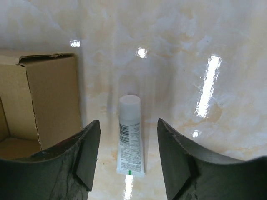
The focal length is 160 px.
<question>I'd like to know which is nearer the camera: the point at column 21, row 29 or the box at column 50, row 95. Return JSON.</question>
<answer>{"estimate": "box at column 50, row 95"}</answer>
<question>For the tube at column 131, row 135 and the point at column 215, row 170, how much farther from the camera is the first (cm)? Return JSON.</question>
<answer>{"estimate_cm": 11}</answer>
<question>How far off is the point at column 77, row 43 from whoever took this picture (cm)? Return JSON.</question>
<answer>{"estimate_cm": 15}</answer>
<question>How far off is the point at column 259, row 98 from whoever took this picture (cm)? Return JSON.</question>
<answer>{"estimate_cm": 14}</answer>
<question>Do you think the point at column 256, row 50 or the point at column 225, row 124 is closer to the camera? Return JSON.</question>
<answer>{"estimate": "point at column 256, row 50"}</answer>
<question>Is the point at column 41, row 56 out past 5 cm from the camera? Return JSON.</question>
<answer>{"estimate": true}</answer>
